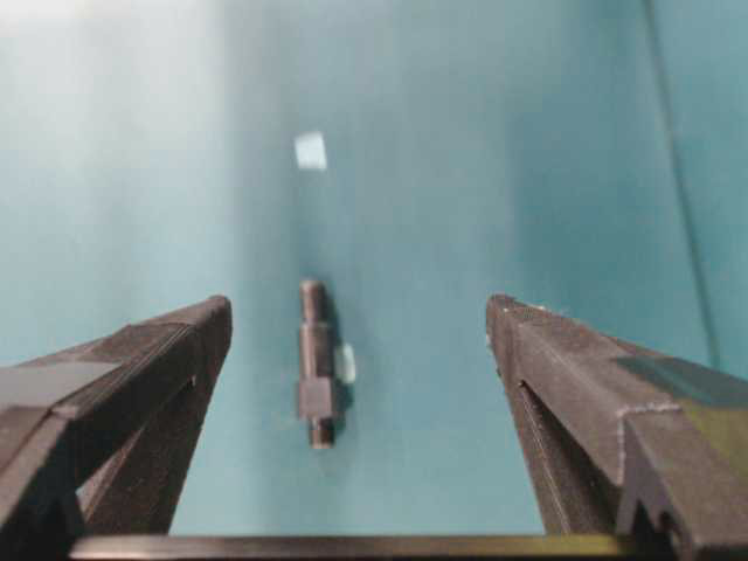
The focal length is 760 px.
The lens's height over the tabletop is 31 centimetres.
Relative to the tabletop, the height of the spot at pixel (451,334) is 0 centimetres.
